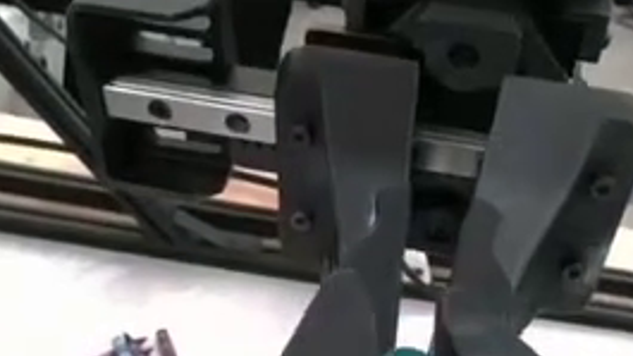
The range from the camera to pixel [156, 249] is 63cm.
In terms of distance to the camera, between pixel [335, 173] and pixel [146, 297] the larger belongs to pixel [146, 297].
The estimated depth of pixel [101, 65] from the camera is 19cm.
The depth gap between pixel [357, 175] and the farther pixel [48, 156] is 51cm.
The estimated distance from pixel [335, 173] to pixel [48, 156] is 56cm.
The depth of pixel [137, 247] is 63cm.
